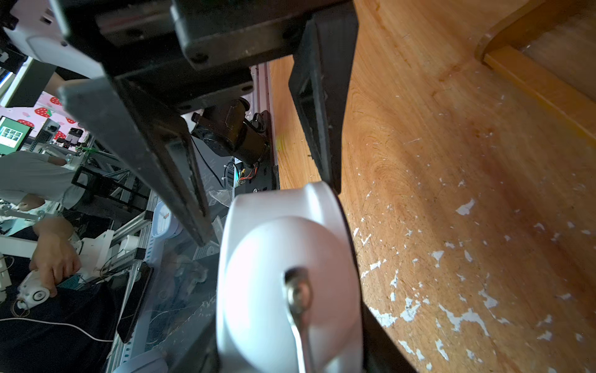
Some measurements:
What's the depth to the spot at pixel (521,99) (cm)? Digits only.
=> 21.6
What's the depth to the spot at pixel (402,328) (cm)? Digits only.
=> 20.9
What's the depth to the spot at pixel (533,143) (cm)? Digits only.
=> 19.9
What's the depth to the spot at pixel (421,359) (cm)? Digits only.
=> 19.3
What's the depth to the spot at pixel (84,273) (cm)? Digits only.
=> 70.1
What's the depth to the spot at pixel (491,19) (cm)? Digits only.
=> 26.2
